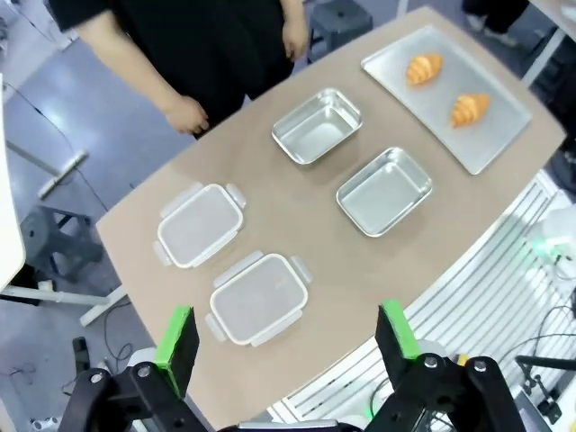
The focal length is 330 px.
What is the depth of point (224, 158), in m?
0.746
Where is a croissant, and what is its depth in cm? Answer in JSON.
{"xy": [425, 67], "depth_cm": 71.1}
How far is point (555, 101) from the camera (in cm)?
154.6
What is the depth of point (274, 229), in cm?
69.1
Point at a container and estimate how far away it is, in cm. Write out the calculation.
Position in the image: (327, 119)
Opposite edges: (283, 150), (350, 102)
Size in pixels = √((350 − 283)² + (150 − 102)²) = 82 px
Real size ≈ 19.1 cm
Distance = focal length × real size / size in pixels = 330 × 19.1 / 82 = 76.9 cm
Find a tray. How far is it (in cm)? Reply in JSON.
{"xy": [474, 144], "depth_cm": 69.3}
